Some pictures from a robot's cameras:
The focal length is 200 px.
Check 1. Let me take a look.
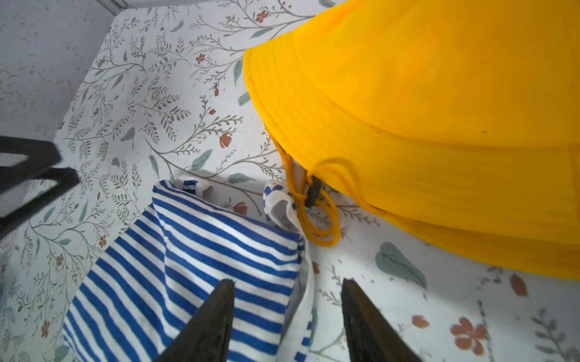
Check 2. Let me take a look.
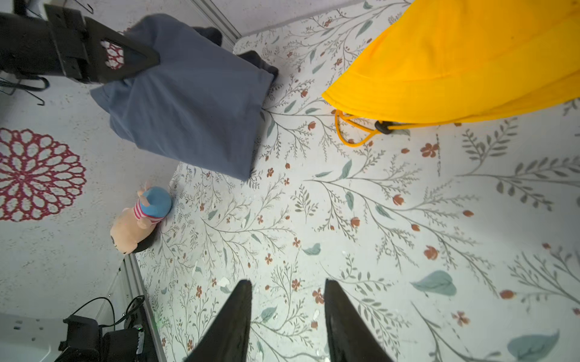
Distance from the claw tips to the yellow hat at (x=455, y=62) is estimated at 0.279 m.
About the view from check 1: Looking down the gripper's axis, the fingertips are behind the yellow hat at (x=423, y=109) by 0.073 m.
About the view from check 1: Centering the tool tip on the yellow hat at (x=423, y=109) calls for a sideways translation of 0.089 m to the right.
